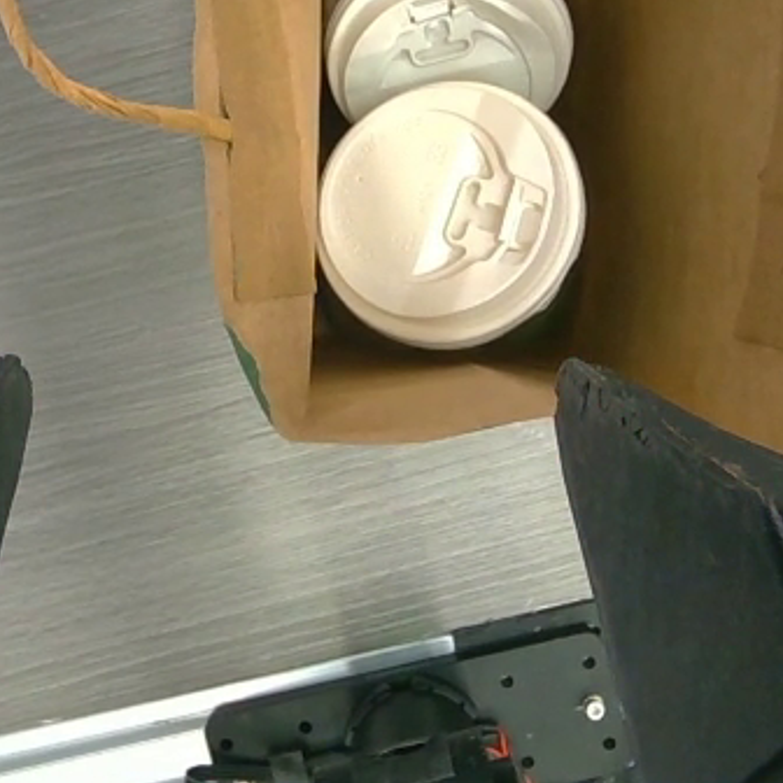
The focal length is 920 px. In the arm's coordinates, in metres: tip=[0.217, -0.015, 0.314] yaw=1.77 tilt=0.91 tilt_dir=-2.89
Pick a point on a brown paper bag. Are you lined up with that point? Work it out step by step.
Brown paper bag: pixel (730, 103)
Going straight down, the gripper lands at: (311, 346)
Error right in the picture: about 0.112 m
Error up in the picture: about 0.063 m
Picture right, in the arm's axes = (cos(yaw), sin(yaw)) = (cos(1.77), sin(1.77)) = (-0.198, 0.980)
Picture up, in the arm's axes = (-sin(yaw), cos(yaw)) = (-0.980, -0.198)
Move = error right * picture right + error up * picture up = 0.112 * (-0.198, 0.980) + 0.063 * (-0.980, -0.198) = (-0.084, 0.097) m
Goal = tip + move = (0.217, -0.015) + (-0.084, 0.097) = (0.133, 0.082) m
Distance to move = sqrt((-0.084)^2 + 0.097^2) = 0.128 m
Lined up (within 0.02 m)? 0.128 >= 0.02, so no
